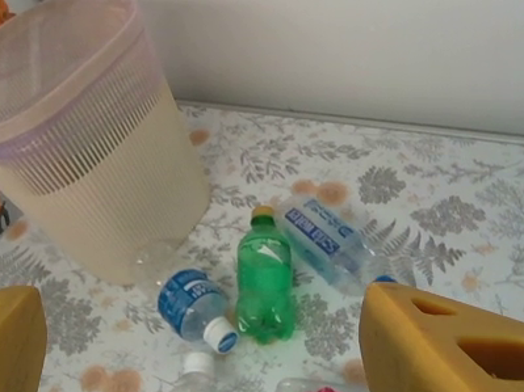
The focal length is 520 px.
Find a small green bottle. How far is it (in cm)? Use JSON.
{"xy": [264, 270], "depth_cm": 54.7}
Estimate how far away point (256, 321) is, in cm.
51.5
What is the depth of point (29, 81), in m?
0.721
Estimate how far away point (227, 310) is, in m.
0.585
